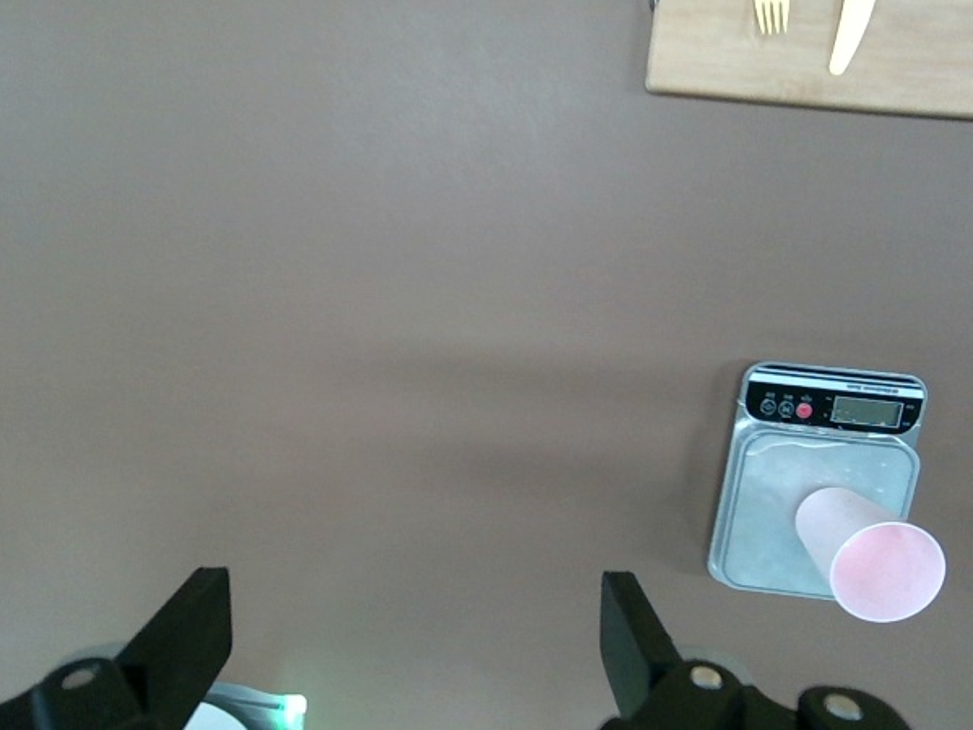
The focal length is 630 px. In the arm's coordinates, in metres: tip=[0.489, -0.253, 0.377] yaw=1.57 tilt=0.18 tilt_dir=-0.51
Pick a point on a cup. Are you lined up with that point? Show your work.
Cup: at (884, 566)
Going straight down, the gripper lands at: (486, 309)
Error right in the image ≈ 0.278 m
Error up in the image ≈ -0.156 m
Image right, in the arm's axes = (cos(yaw), sin(yaw)) = (cos(1.57), sin(1.57)) = (0.001, 1.000)
Image up, in the arm's axes = (-sin(yaw), cos(yaw)) = (-1.000, 0.001)
Move = error right × image right + error up × image up = 0.278 × (0.001, 1.000) + (-0.156) × (-1.000, 0.001) = (0.156, 0.278) m
Goal = tip + move = (0.489, -0.253) + (0.156, 0.278) = (0.645, 0.025) m
Length of the move = √(0.156² + 0.278²) = 0.319 m
Lined up (within 0.02 m)? 0.319 ≥ 0.02, so no
